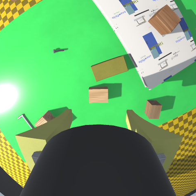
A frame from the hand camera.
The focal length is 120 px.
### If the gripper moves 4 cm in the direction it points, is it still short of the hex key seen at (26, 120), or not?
yes

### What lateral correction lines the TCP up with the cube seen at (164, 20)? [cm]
9.4 cm to the right

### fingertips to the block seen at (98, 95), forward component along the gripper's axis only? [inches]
2.4 in

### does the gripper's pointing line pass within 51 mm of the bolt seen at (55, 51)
no

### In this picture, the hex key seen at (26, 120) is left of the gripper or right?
left

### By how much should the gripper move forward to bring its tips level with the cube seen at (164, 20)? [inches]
1.0 in

